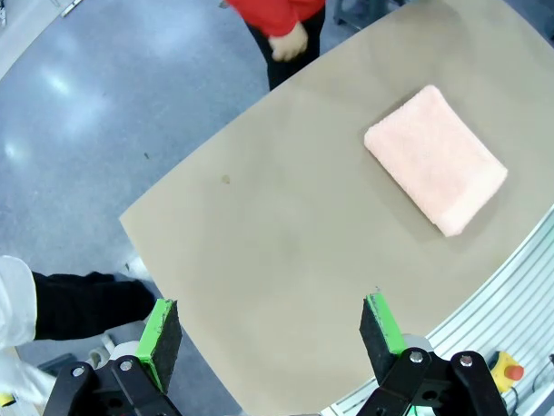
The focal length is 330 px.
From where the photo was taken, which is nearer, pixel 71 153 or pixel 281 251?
pixel 281 251

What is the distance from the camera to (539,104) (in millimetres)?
597

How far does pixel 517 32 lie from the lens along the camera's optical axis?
637 mm

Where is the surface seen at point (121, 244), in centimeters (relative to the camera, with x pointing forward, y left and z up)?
(168.8, 86.6, -20.2)

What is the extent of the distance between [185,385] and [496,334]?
1.477 metres

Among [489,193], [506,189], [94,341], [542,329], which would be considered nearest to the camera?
[489,193]

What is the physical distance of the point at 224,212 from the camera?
0.674 metres

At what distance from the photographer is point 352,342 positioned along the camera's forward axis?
0.587 meters

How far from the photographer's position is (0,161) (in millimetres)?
2015

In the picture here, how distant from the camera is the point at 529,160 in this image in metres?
0.583

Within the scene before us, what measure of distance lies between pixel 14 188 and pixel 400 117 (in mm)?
2580

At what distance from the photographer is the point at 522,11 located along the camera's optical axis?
1544 mm

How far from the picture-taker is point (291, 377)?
593 millimetres

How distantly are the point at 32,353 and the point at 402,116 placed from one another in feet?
8.326

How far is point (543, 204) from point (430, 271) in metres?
0.319

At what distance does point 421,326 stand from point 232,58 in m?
1.710

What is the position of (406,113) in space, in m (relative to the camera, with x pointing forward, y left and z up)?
(0.581, -0.248, 0.182)

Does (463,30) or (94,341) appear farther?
(94,341)

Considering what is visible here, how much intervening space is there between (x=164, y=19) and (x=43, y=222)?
161.4 centimetres

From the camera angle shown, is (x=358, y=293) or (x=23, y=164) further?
(x=23, y=164)

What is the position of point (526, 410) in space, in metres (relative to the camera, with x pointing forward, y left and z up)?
(0.567, -0.666, -0.532)

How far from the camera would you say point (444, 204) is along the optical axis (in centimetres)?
54.2

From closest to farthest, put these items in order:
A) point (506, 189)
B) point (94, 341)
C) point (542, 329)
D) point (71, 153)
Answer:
1. point (506, 189)
2. point (542, 329)
3. point (94, 341)
4. point (71, 153)
